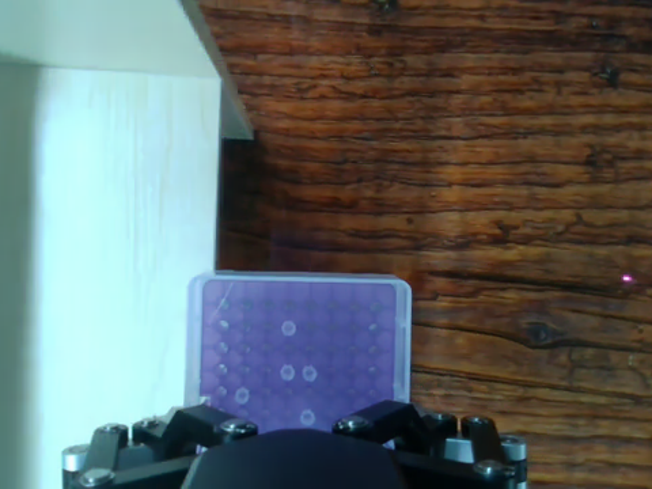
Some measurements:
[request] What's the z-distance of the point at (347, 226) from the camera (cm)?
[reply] Approx. 58 cm.
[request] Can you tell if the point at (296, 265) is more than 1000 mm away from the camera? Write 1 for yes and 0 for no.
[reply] 0
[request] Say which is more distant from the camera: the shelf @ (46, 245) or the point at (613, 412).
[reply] The point at (613, 412).
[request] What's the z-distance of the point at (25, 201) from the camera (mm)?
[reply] Approx. 303 mm.
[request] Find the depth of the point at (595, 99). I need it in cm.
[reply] Approx. 58 cm.
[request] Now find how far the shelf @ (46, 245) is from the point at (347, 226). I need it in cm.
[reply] Approx. 32 cm.
